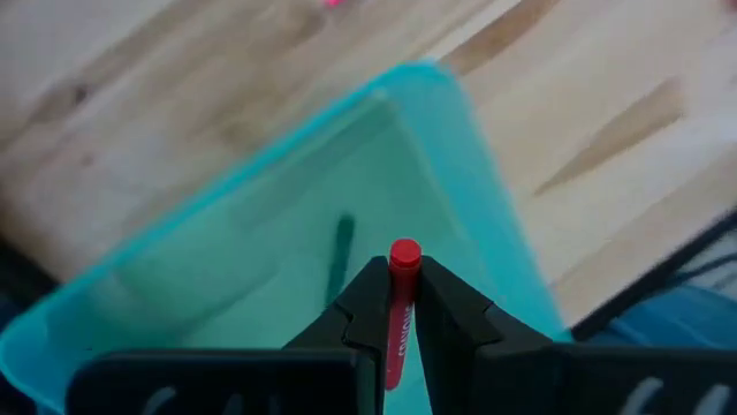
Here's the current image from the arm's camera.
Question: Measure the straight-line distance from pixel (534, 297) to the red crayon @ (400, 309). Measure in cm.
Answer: 21.0 cm

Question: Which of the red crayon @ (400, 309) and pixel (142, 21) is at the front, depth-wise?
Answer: the red crayon @ (400, 309)

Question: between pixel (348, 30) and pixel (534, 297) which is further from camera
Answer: pixel (534, 297)

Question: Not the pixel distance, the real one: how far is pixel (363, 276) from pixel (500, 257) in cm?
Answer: 18.3 cm

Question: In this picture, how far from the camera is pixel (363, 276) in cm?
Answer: 9.1 cm

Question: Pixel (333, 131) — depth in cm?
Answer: 19.3 cm

